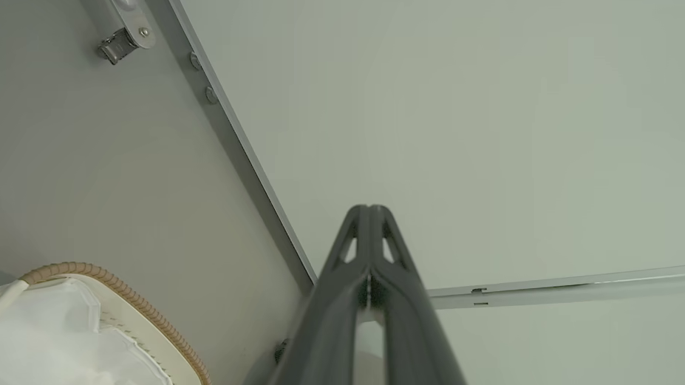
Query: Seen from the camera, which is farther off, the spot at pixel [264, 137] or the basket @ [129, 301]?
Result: the spot at pixel [264, 137]
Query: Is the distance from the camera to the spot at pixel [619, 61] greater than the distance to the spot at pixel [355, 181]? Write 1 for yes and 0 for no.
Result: 0
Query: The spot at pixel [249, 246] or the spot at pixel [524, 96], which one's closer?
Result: the spot at pixel [524, 96]
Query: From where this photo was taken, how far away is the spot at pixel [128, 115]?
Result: 0.590 meters
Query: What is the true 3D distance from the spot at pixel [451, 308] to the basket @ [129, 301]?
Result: 0.754 meters
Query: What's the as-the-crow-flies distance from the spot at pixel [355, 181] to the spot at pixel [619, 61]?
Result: 0.490 meters
